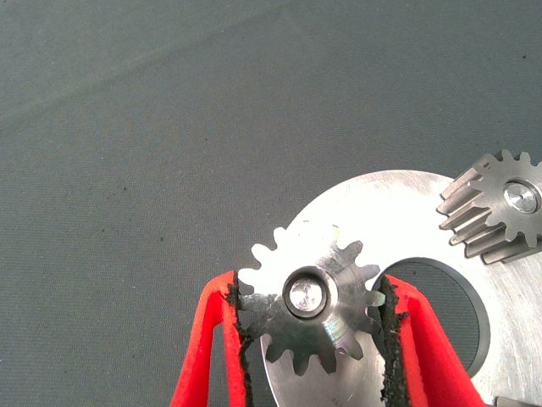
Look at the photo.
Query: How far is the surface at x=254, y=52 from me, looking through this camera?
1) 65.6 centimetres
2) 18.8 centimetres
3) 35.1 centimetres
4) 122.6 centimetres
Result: 2
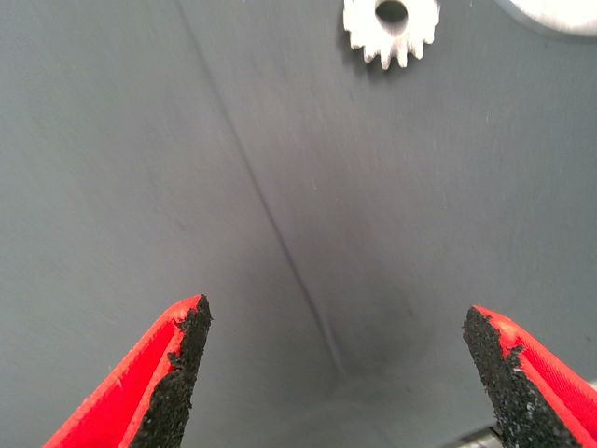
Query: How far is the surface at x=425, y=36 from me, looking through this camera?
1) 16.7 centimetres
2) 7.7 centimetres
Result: 1
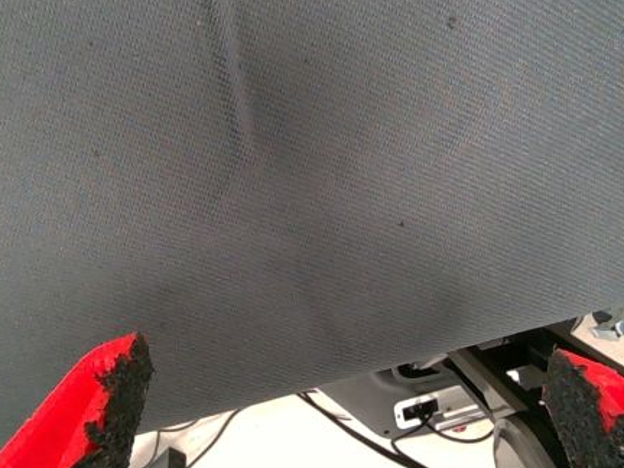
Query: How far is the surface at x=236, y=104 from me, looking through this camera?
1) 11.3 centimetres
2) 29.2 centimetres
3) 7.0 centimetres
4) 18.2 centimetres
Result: 1
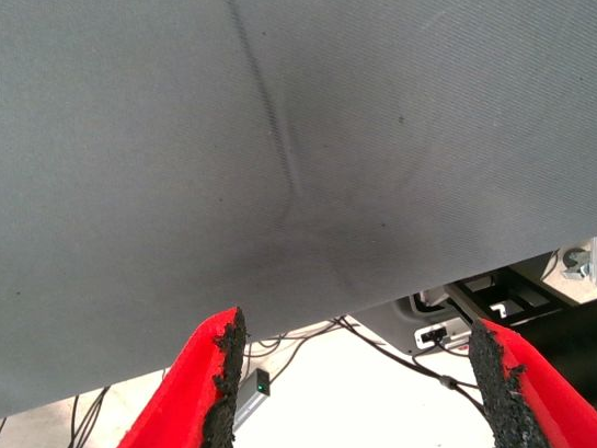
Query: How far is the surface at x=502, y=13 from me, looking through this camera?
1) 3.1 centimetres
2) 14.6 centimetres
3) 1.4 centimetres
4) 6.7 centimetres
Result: 2
